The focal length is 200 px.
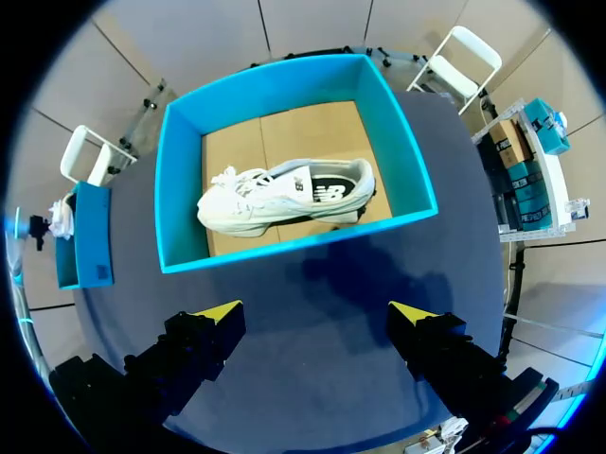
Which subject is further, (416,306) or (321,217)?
(416,306)

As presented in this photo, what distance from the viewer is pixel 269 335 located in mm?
337

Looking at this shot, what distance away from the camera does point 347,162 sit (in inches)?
10.28

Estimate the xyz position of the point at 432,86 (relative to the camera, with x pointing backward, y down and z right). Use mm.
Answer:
(-1261, -1383, 1095)

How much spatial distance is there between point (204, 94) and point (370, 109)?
304 mm

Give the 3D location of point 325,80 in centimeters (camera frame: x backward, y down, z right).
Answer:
(-29.7, -28.8, 1.7)

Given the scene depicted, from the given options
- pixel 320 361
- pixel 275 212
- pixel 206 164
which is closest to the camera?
pixel 275 212

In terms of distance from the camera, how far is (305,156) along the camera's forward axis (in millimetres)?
360

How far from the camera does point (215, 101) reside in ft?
0.905

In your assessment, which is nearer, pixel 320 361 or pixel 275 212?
pixel 275 212

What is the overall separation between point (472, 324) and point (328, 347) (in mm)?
353

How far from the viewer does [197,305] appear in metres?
0.341

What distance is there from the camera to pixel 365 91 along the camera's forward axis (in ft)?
0.979

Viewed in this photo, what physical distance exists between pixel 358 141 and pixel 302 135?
0.112 meters

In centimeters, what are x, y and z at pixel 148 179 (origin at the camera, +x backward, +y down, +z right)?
(-36.6, -13.9, -43.6)

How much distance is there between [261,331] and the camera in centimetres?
33.7

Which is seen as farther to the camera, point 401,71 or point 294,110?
point 401,71

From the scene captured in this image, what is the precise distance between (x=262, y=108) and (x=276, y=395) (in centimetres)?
61.6

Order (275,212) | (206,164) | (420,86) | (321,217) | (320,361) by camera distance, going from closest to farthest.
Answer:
(275,212) < (321,217) < (320,361) < (206,164) < (420,86)

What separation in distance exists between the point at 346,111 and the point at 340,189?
0.202 m

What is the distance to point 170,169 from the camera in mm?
251

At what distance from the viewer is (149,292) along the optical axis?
34.2 centimetres

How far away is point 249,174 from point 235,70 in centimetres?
160.3
